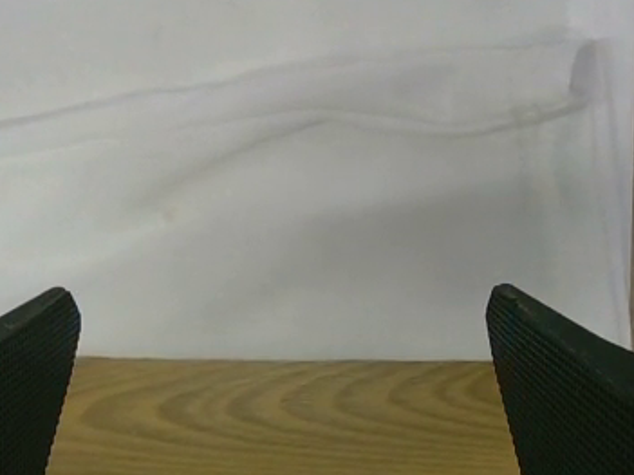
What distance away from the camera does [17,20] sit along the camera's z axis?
246 millimetres

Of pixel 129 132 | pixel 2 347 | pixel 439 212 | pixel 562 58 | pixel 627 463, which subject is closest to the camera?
pixel 627 463

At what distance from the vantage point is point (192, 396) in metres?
0.267

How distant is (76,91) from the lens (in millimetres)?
247

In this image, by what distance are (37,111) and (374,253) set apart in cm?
13.2

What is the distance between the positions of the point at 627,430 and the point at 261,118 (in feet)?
0.552

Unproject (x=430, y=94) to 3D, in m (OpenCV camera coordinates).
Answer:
(0.035, -0.043, 0.215)

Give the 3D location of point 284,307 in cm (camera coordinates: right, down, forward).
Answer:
(-1.1, 2.4, 24.7)

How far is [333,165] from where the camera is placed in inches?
9.01

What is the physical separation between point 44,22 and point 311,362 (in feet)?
0.497

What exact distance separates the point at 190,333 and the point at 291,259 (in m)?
0.050

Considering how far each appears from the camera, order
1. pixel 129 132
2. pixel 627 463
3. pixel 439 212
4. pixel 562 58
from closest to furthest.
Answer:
pixel 627 463 → pixel 562 58 → pixel 439 212 → pixel 129 132

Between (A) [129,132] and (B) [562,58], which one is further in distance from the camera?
(A) [129,132]

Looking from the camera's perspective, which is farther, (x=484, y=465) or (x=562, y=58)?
(x=484, y=465)

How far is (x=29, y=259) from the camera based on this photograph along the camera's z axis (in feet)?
0.888

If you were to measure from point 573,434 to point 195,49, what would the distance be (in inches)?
6.89

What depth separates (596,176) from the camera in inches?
8.19

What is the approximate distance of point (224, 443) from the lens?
268 millimetres

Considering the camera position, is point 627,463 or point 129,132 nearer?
point 627,463

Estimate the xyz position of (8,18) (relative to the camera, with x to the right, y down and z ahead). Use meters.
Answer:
(-0.110, -0.078, 0.247)

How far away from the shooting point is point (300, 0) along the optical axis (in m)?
0.218

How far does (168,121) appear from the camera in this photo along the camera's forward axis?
0.241 m
